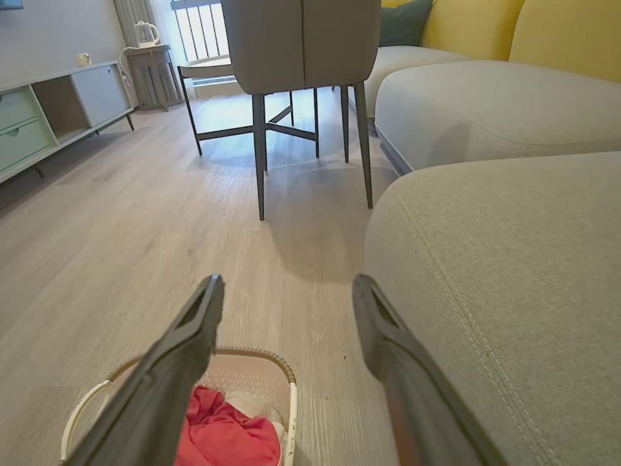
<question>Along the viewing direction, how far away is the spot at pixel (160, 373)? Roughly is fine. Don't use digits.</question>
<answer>seven centimetres</answer>
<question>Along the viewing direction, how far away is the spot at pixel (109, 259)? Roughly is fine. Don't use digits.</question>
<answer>one hundred centimetres</answer>
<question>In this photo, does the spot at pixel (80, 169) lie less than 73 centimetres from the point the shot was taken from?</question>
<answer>no</answer>
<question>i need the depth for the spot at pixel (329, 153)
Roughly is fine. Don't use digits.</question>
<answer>one hundred fifty-nine centimetres</answer>
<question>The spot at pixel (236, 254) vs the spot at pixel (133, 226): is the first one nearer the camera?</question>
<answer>yes</answer>
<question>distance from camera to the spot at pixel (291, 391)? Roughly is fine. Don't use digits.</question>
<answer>forty-two centimetres</answer>
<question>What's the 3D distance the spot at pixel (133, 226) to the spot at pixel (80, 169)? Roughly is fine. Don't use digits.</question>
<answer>one hundred one centimetres</answer>
